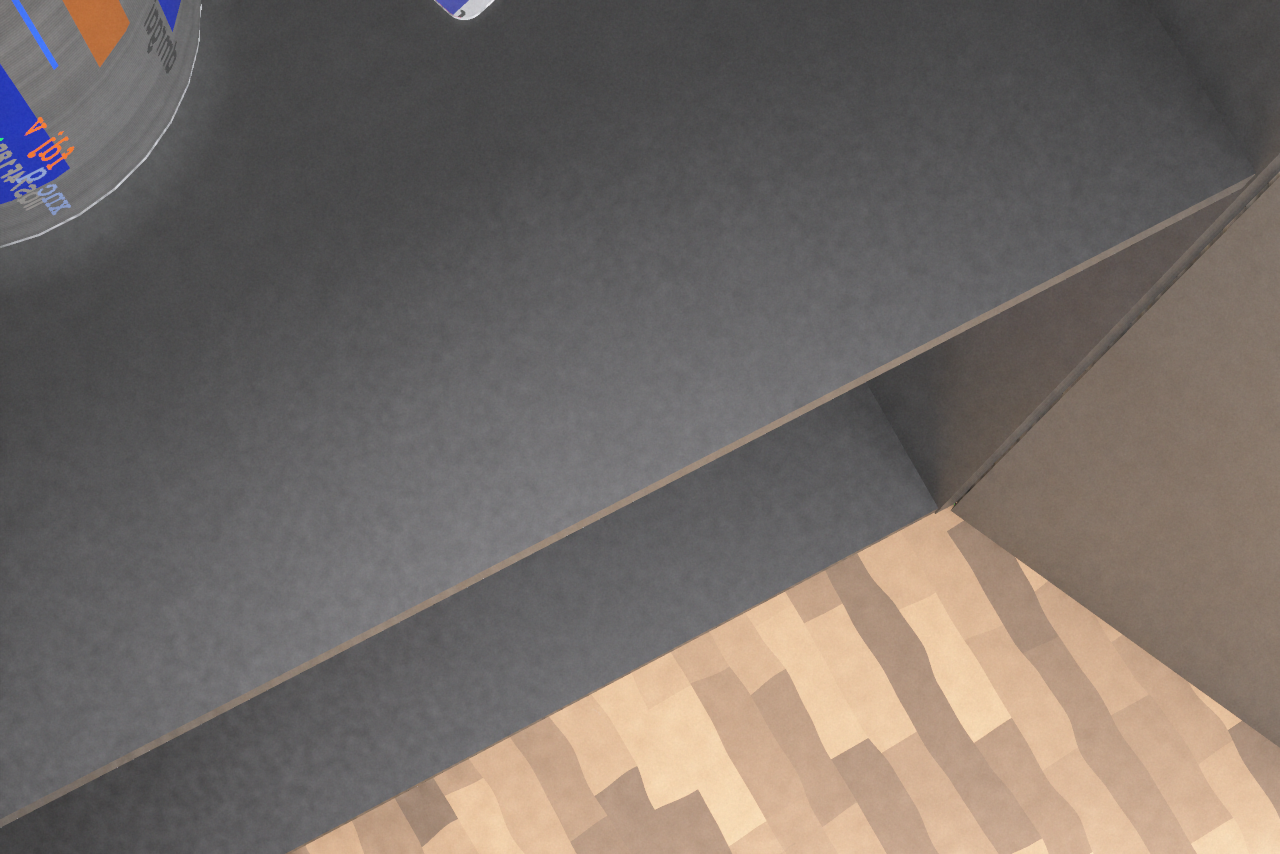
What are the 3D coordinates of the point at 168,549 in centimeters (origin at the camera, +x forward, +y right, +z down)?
(27.8, -6.7, 1.7)

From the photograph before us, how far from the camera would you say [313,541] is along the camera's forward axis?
27.9 cm

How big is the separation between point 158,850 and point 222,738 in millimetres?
33

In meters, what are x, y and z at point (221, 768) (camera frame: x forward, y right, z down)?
(0.526, -0.112, 0.092)

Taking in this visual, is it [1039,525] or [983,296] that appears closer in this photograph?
[983,296]

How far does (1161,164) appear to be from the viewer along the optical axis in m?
0.30

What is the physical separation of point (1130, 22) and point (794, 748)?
283 millimetres

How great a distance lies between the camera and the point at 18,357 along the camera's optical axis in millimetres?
284

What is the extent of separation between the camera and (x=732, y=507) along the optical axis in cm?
54.8

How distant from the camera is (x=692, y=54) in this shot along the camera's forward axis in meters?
0.30

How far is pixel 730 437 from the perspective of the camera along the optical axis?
0.936 ft

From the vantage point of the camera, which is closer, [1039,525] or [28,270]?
[28,270]

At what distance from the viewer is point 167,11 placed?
0.27 metres

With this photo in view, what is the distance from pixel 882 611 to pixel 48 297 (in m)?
0.31

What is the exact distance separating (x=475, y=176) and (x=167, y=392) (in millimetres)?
55

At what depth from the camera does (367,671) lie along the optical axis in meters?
0.53

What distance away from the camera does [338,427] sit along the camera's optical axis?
0.929 feet

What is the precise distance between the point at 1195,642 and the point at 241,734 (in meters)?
0.26

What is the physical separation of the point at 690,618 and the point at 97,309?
28.0 cm

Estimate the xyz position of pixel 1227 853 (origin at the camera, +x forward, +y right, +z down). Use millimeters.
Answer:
(537, 161, 117)

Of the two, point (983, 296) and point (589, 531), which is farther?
point (589, 531)
